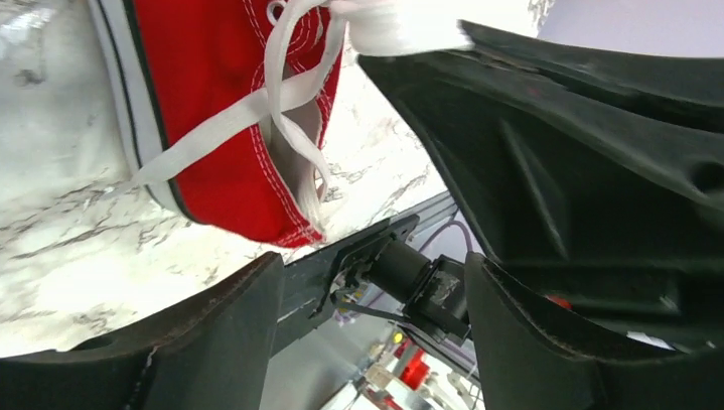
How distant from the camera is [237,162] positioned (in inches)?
7.00

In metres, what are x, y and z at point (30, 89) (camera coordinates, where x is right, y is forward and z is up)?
(-0.105, 0.144, 0.037)

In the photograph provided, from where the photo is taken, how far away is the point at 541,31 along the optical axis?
65.1 cm

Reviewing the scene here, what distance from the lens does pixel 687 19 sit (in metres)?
0.56

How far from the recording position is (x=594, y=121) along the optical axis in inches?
3.66

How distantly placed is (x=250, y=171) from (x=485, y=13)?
346 mm

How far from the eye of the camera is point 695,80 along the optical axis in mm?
97

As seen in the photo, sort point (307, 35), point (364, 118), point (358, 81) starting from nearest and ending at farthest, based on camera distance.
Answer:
1. point (307, 35)
2. point (358, 81)
3. point (364, 118)

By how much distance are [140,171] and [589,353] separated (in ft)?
0.53

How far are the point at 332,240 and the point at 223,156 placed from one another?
249 millimetres

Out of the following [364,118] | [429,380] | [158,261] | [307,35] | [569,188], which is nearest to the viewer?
[569,188]

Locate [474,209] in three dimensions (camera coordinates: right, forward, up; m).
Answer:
(0.034, 0.129, -0.001)

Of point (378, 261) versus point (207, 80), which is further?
point (378, 261)

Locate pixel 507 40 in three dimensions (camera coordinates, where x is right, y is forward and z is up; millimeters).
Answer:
(34, 101, 39)

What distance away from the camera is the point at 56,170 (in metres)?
0.17

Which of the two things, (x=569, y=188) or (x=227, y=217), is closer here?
(x=569, y=188)

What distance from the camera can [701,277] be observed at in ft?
0.35

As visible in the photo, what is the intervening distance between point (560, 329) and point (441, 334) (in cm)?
39.7

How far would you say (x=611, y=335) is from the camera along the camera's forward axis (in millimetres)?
74

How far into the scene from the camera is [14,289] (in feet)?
0.59

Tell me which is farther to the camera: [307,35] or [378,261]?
[378,261]

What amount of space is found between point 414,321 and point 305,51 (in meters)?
0.38

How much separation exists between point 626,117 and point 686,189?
0.02 metres
